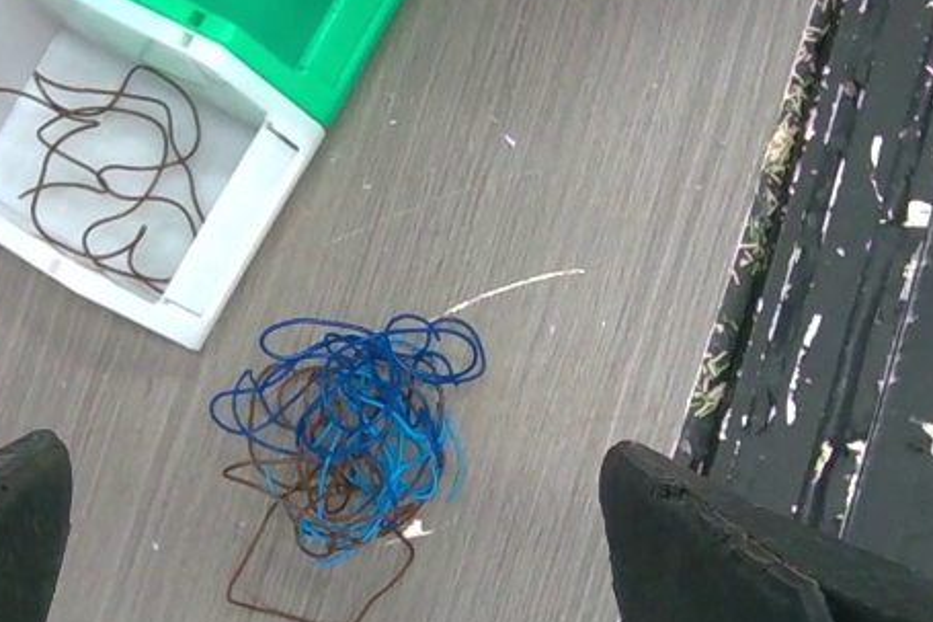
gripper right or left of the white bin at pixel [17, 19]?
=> right
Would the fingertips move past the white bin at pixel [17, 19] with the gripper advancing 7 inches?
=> no
